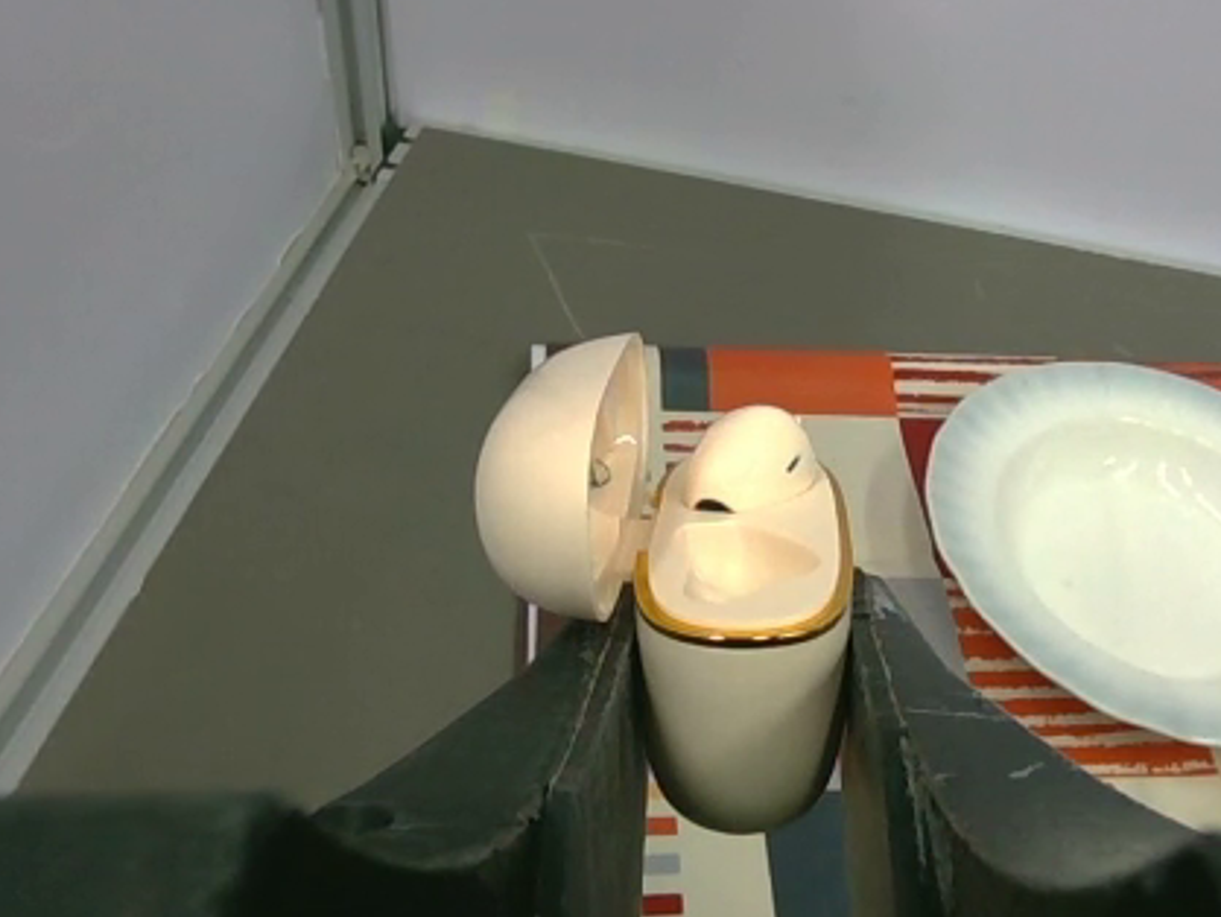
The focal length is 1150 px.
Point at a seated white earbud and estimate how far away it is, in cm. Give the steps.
Pixel: (755, 462)
Edge pixels: (688, 479), (807, 440)
Apparent size = √((807 − 688)² + (479 − 440)²) = 125 px
Physical size ≈ 1.6 cm
Depth = focal length × physical size / apparent size = 1150 × 1.6 / 125 = 14.7 cm
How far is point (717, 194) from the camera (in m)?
0.684
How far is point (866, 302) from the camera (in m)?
0.630
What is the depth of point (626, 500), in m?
0.131
